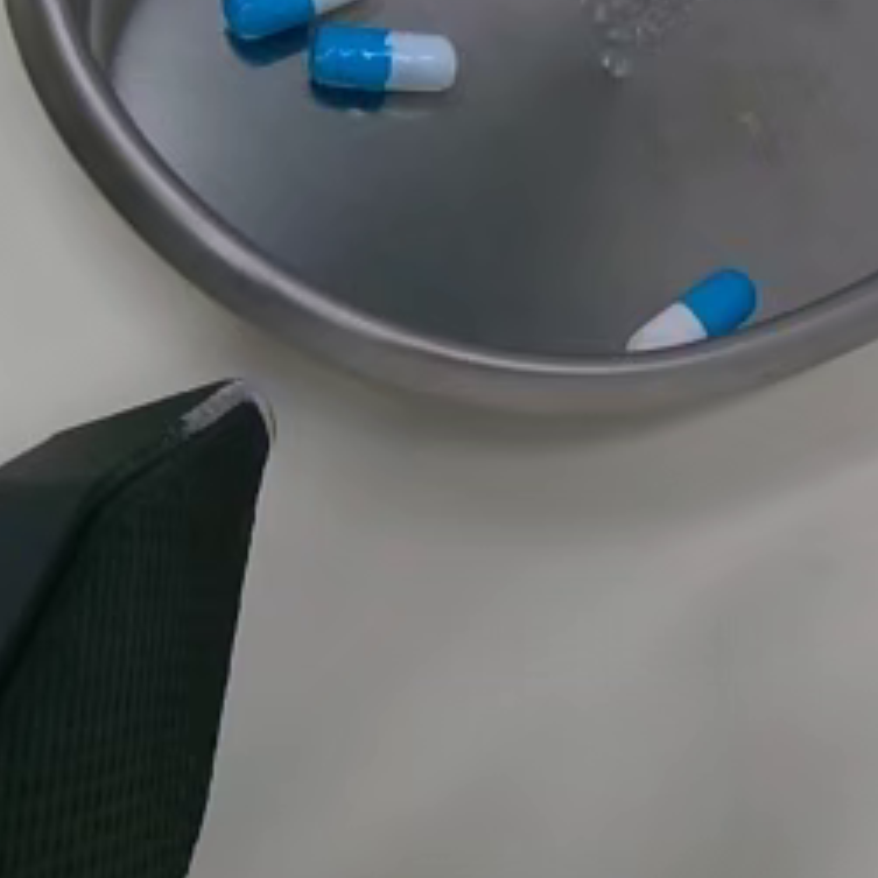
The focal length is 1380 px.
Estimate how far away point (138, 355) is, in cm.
16.1
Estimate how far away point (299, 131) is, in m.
0.18
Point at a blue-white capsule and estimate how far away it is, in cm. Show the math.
Pixel: (351, 57)
Edge pixels: (309, 53), (455, 70)
Span in the image = √((455 - 309)² + (70 - 53)²) = 147 px
True span ≈ 1.9 cm
Distance from the camera = focal length · true span / span in the image = 1380 · 1.9 / 147 = 17.8 cm
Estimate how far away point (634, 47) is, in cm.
19.6
